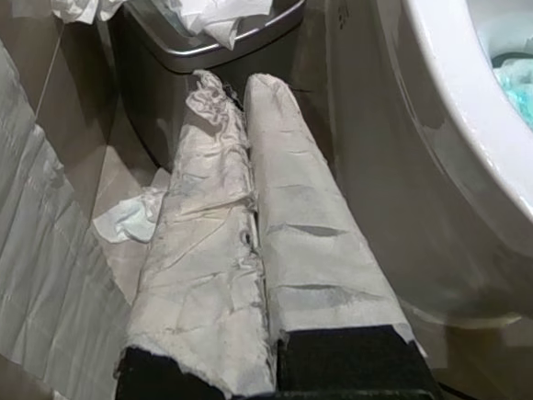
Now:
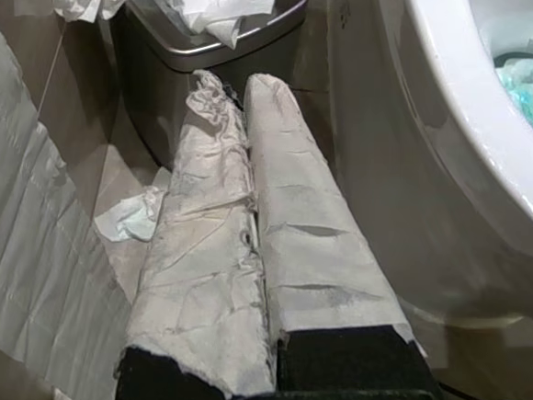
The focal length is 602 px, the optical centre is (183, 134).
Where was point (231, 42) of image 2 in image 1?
[229, 43]
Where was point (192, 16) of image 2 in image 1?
[190, 17]
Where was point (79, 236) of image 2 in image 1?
[77, 238]
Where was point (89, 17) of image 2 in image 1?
[87, 18]
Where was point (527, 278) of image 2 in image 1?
[526, 278]
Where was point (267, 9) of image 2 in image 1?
[265, 10]
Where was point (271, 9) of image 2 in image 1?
[269, 10]
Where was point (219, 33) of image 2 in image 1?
[217, 34]
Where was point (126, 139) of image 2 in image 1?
[125, 140]
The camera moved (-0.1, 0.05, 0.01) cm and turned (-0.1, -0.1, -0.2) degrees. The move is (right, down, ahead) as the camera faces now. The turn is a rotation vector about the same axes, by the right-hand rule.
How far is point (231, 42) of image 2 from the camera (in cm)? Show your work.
Same point in image 1: (229, 43)
Lens distortion: small
Without the rotation = (229, 43) rotated by (0.1, 0.1, 0.2) degrees = (230, 42)
Parallax in x = 230 − 231 = -1 px, too small to triangulate
Depth ≈ 60.0 cm
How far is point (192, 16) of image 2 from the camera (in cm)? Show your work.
Same point in image 1: (190, 17)
Lens distortion: small
Without the rotation = (190, 17) rotated by (0.1, 0.1, 0.2) degrees = (191, 16)
Parallax in x = 191 − 192 = -1 px, too small to triangulate
Depth ≈ 64.0 cm
